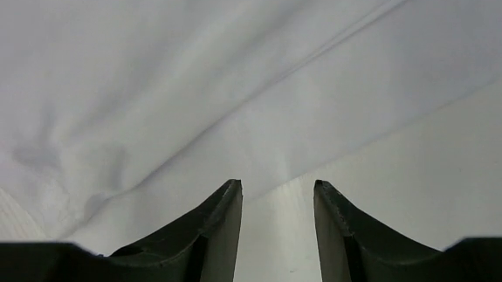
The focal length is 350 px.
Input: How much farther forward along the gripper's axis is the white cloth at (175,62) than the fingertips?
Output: 82 mm.
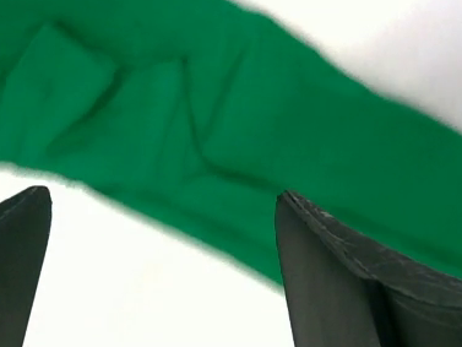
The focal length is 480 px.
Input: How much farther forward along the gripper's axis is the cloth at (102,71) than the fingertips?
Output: 173 mm.
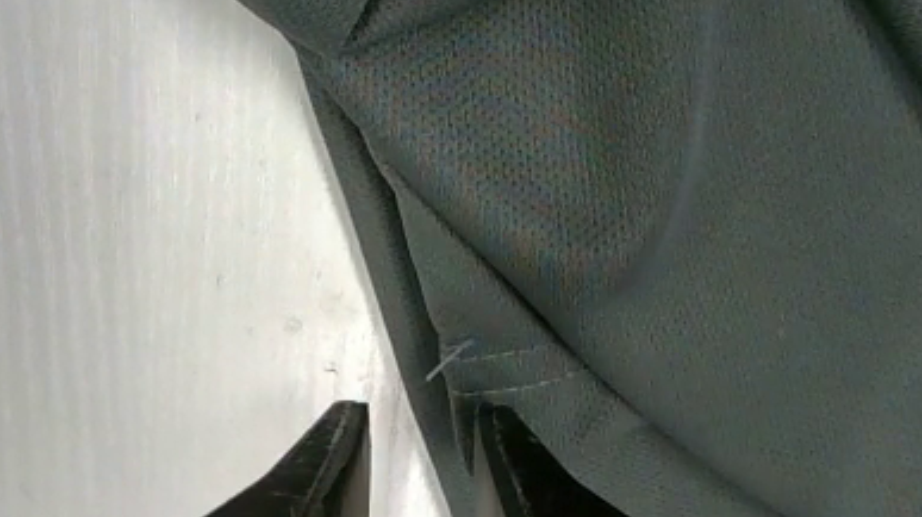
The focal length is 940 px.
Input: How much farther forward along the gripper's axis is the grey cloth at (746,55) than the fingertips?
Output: 36 mm.
